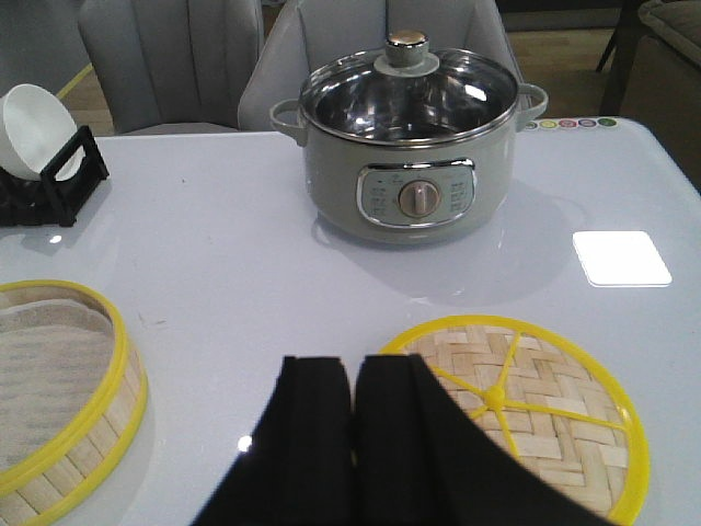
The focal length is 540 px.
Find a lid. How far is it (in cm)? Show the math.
Position in the image: (374, 87)
Opposite edges: (302, 88), (517, 88)
Span in pixels = 517 − 302 = 215 px
Physical span ≈ 23.4 cm
Distance = focal length × physical span ÷ span in pixels = 540 × 23.4 ÷ 215 = 58.8 cm
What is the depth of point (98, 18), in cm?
132.1
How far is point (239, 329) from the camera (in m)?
0.532
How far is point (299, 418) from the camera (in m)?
0.093
